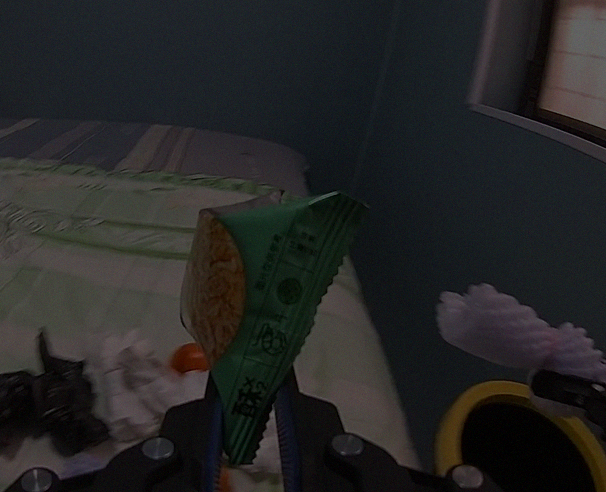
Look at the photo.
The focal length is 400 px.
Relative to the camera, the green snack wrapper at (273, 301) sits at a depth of 0.09 meters.
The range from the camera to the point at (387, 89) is 1.60 meters.
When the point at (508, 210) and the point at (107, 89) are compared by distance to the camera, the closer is the point at (508, 210).
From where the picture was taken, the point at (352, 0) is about 1.50 meters away.
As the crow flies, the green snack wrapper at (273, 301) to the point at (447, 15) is 1.37 meters.
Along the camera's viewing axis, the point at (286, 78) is 1.64 meters out.
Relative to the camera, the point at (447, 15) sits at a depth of 1.10 meters.
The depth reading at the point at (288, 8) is 1.50 meters.
